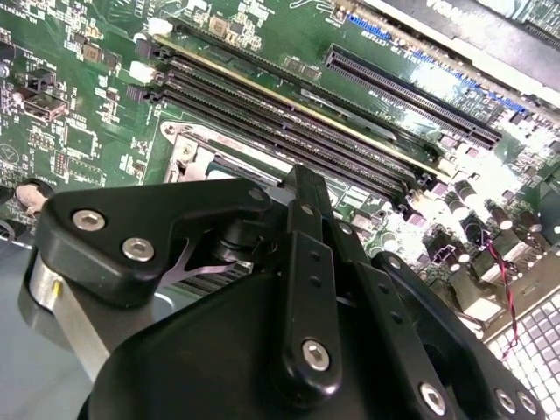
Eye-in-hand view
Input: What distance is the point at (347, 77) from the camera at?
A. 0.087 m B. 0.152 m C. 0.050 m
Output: B. 0.152 m
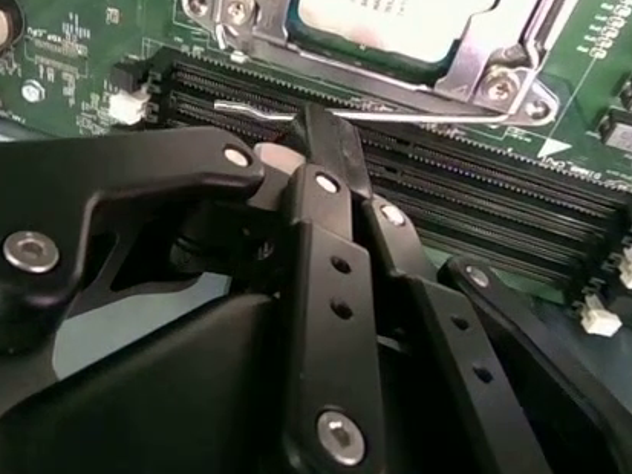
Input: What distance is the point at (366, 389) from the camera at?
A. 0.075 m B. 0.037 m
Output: A. 0.075 m
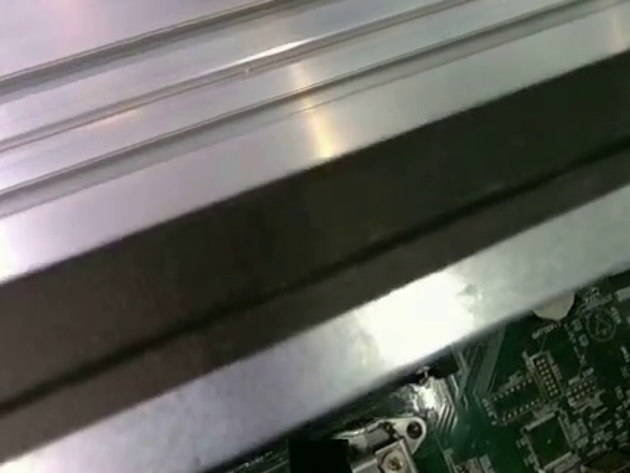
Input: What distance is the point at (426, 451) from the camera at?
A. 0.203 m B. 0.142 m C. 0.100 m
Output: A. 0.203 m
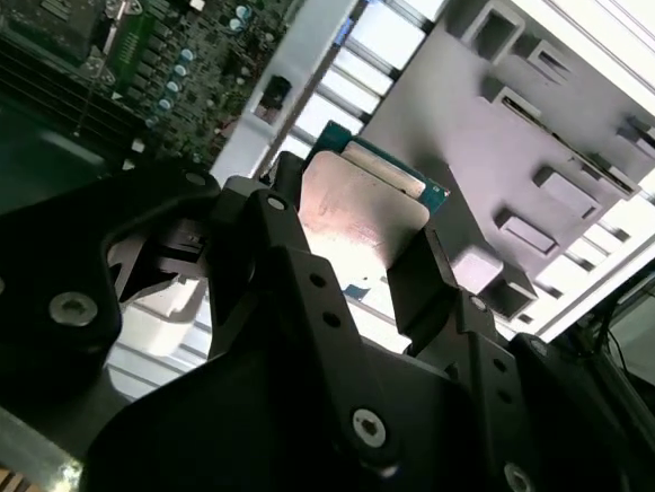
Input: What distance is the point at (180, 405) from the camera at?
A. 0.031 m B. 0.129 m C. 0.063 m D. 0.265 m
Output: C. 0.063 m
